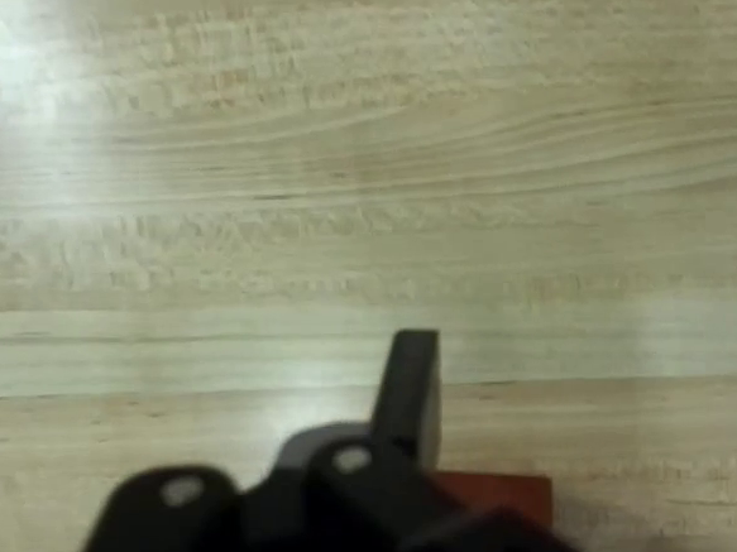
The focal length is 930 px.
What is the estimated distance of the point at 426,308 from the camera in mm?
253

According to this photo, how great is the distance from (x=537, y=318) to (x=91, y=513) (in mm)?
148

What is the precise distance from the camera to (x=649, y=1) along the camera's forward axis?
21.4 centimetres

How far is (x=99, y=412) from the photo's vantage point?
11.11 inches

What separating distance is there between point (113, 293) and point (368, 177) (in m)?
0.079

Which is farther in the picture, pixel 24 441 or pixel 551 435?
pixel 24 441

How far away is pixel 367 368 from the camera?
0.262 m

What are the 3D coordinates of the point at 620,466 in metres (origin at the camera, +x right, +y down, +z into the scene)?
(0.072, 0.055, 0.259)

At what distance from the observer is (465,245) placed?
244mm

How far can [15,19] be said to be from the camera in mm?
245

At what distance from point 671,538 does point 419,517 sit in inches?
7.56

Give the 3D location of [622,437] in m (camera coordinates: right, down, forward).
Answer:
(0.072, 0.046, 0.256)

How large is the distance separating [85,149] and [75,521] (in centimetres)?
11.6

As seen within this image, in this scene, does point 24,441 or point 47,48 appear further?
point 24,441

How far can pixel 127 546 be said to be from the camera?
102 mm

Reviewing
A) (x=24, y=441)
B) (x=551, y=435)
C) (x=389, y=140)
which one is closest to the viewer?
(x=389, y=140)

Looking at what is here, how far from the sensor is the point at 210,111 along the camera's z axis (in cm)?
24.4

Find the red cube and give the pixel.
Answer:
[508,493]
